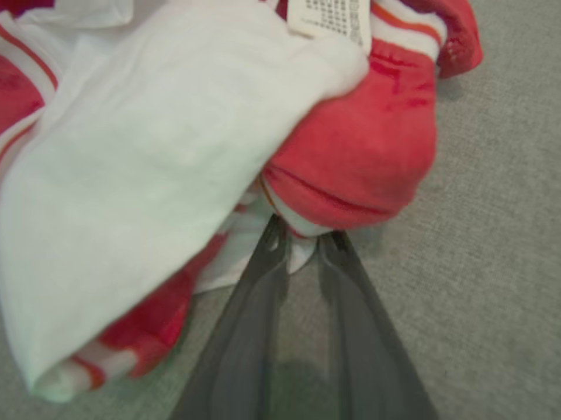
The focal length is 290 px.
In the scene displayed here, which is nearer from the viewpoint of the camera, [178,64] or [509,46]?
[178,64]

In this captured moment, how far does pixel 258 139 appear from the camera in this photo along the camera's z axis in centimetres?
6.8

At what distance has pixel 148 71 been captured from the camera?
2.99 inches

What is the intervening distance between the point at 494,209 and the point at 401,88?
0.055 m

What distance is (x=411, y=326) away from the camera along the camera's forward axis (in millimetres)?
81

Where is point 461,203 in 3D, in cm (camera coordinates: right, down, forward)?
(6.3, -0.2, 9.5)

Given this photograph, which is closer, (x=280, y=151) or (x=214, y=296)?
(x=280, y=151)

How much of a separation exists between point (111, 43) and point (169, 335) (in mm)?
103

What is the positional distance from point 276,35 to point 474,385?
108 mm

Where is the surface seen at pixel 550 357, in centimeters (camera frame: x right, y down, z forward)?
(7.4, 4.1, 7.2)

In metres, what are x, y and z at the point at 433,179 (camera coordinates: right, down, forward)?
(0.056, -0.011, 0.100)

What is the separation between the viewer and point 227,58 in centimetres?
7.1

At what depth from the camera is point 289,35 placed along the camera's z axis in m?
0.077

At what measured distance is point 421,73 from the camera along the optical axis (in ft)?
0.244

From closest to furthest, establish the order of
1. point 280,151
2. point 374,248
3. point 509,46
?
point 280,151 → point 374,248 → point 509,46

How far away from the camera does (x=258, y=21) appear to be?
7.8cm

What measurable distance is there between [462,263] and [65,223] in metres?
0.112

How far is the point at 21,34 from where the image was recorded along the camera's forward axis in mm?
108

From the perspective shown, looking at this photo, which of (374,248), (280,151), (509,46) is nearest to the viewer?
(280,151)

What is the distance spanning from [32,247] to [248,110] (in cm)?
6.2

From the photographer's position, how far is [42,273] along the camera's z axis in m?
0.067

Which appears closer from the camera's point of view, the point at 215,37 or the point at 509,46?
the point at 215,37

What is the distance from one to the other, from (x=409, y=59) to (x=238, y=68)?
0.156 feet
